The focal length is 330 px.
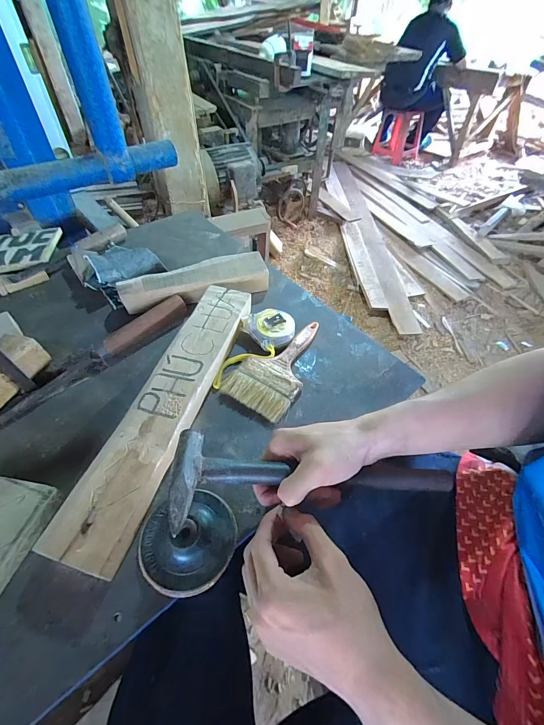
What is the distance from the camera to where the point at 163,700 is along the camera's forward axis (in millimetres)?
334

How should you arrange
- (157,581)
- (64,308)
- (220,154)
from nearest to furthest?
(157,581) < (64,308) < (220,154)

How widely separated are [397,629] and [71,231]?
3.152 ft

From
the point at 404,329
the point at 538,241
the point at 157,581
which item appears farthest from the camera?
the point at 538,241

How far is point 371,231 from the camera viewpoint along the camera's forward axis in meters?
2.096

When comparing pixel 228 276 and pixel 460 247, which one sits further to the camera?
pixel 460 247

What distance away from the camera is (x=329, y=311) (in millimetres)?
549

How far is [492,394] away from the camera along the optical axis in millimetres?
325

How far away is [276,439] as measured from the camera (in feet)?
1.052

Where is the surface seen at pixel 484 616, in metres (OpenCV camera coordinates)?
(0.183, 0.219, 0.281)

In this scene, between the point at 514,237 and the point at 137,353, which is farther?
the point at 514,237

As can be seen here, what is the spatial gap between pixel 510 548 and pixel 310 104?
6.656 ft

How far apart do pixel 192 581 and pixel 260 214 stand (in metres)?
1.157

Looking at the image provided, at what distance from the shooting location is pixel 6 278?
1.830 ft

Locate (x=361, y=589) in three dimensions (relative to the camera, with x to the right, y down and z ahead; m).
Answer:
(0.066, 0.167, 0.240)

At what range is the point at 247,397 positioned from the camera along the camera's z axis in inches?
16.54

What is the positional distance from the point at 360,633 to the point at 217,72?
2093 millimetres

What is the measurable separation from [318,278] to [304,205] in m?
0.545

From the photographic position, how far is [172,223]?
723 millimetres

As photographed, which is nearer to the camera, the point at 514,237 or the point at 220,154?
the point at 220,154

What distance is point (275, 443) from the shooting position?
0.320m

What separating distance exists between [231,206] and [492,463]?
57.94 inches

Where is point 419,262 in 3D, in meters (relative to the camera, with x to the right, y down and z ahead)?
(0.885, -0.600, 1.956)
